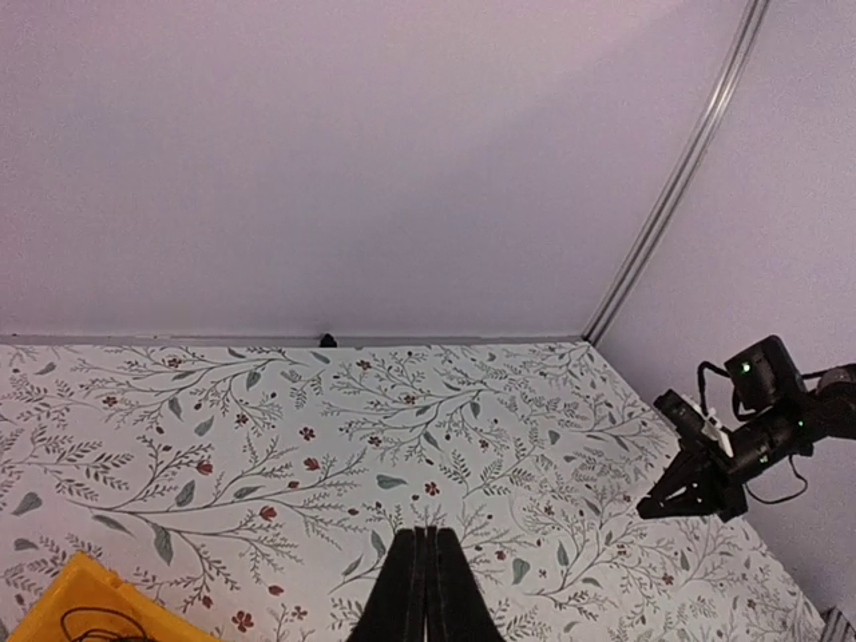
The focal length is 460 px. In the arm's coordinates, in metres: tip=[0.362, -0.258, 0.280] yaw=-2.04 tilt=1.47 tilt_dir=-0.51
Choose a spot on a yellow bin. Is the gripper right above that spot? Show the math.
Yellow bin: pixel (84, 585)
Where the gripper would land: below the image
Gap right in the image ≈ -0.143 m
Gap up in the image ≈ 0.023 m
Image right, in the arm's axes = (cos(yaw), sin(yaw)) = (cos(-2.04), sin(-2.04)) = (-0.452, -0.892)
Image up, in the arm's axes = (-sin(yaw), cos(yaw)) = (0.892, -0.452)
Move = gap right × image right + gap up × image up = -0.143 × (-0.452, -0.892) + 0.023 × (0.892, -0.452) = (0.085, 0.117) m
Target = tip + move = (0.362, -0.258) + (0.085, 0.117) = (0.447, -0.141) m
Length of the move = √(0.085² + 0.117²) = 0.145 m
Lined up (within 0.02 m)? 0.145 ≥ 0.02, so no
